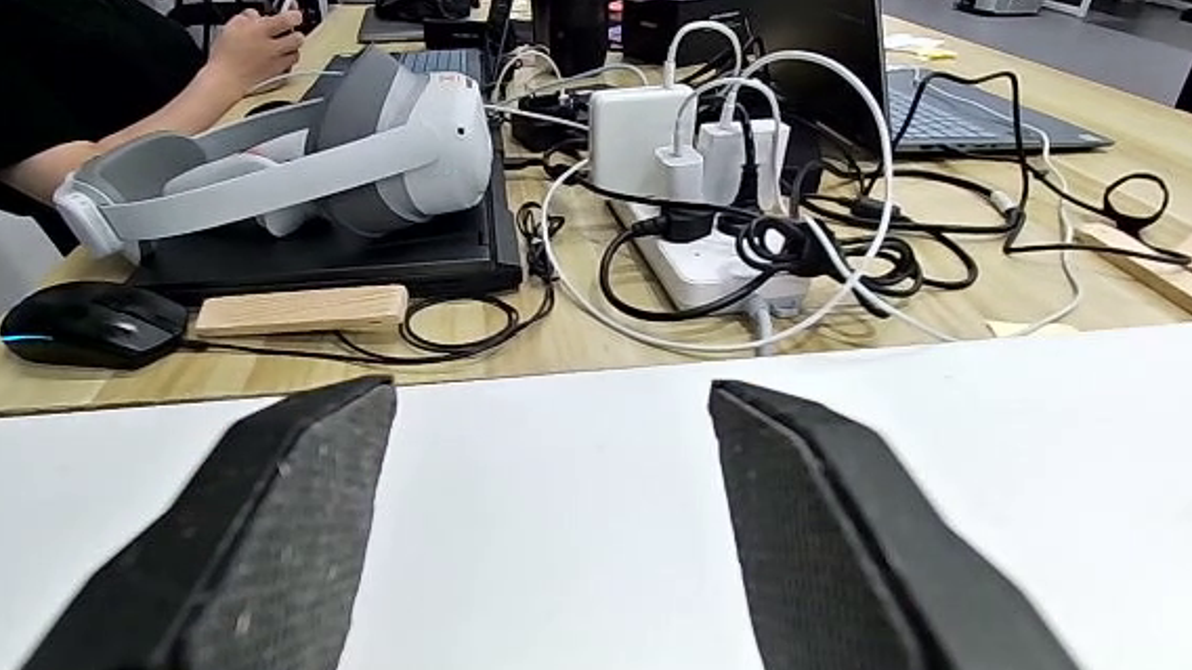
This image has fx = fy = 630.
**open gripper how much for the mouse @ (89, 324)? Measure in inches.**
2.0 inches.

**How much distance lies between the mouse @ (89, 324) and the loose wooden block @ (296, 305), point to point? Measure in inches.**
4.2 inches.

